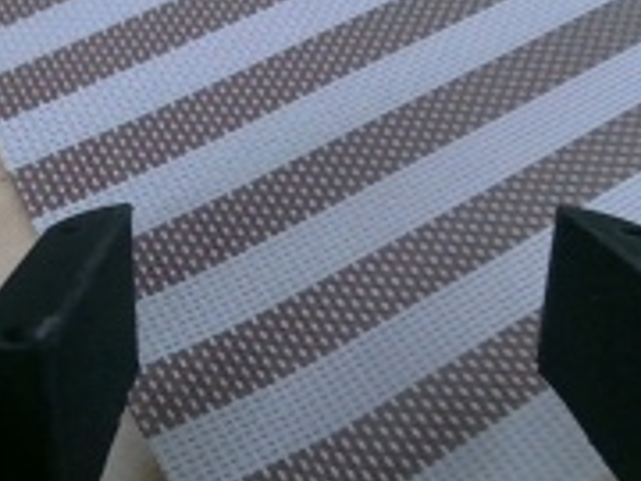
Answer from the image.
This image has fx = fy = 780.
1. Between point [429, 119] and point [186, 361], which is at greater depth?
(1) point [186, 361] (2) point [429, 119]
(2) point [429, 119]
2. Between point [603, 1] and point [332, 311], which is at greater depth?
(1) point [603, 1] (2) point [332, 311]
(1) point [603, 1]
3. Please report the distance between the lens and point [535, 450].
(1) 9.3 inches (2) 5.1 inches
(2) 5.1 inches
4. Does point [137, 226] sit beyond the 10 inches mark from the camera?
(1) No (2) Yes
(1) No
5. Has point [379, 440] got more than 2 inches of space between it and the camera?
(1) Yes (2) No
(1) Yes
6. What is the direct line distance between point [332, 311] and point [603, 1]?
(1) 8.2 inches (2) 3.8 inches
(2) 3.8 inches
